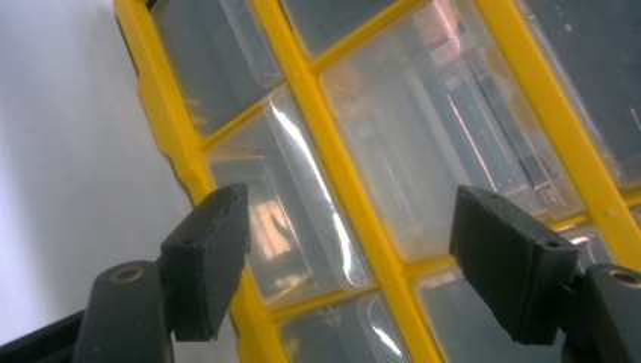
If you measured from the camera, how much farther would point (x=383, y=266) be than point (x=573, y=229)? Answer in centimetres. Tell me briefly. It's 3.6 centimeters deeper.
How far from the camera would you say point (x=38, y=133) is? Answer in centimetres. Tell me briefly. 16.8 centimeters from the camera.
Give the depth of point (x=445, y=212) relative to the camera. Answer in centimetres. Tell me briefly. Looks like 16.2 centimeters.
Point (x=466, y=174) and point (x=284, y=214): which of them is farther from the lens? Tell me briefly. Point (x=284, y=214) is the farther one.
